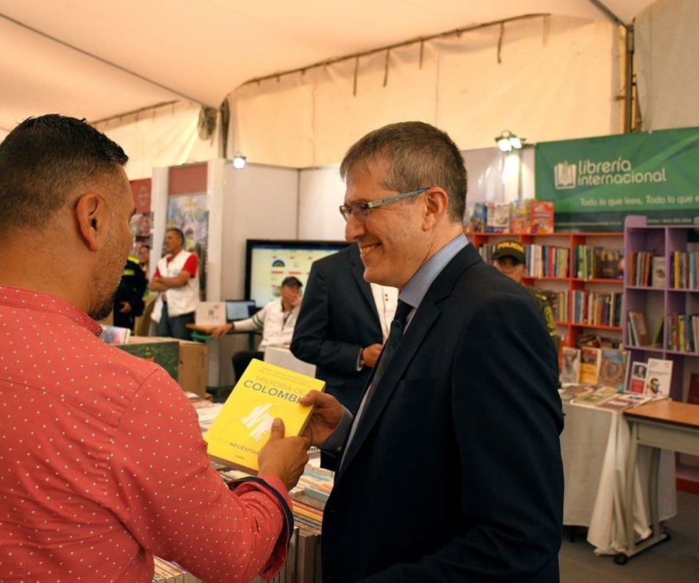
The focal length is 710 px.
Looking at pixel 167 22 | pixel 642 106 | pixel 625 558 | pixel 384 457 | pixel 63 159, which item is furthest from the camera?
pixel 167 22

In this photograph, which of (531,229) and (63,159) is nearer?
(63,159)

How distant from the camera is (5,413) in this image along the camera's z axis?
0.94 metres

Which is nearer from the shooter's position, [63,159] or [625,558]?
[63,159]

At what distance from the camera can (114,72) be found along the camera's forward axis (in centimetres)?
984

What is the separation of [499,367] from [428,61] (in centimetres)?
754

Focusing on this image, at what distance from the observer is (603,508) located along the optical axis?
13.6 feet

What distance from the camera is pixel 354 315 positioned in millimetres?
3432

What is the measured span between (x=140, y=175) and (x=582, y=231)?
28.6 feet

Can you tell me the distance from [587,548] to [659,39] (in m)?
4.32

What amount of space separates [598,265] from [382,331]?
3841mm

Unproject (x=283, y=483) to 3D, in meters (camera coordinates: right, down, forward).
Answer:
(-0.13, 0.36, 1.35)

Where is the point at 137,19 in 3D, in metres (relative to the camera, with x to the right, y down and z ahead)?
(-2.32, -2.97, 7.75)

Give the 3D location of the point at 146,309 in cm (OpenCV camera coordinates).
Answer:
(-272, 24, 949)

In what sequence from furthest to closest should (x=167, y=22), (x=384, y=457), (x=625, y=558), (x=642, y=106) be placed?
(x=167, y=22) > (x=642, y=106) > (x=625, y=558) > (x=384, y=457)

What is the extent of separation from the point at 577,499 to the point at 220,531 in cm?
378

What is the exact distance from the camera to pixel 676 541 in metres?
4.51

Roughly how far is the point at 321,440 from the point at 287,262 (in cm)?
700

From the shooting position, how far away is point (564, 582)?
383cm

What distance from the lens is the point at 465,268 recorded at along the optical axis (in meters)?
1.40

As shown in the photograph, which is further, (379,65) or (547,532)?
(379,65)

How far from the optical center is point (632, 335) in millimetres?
6211

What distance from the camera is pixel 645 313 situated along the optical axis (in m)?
6.40
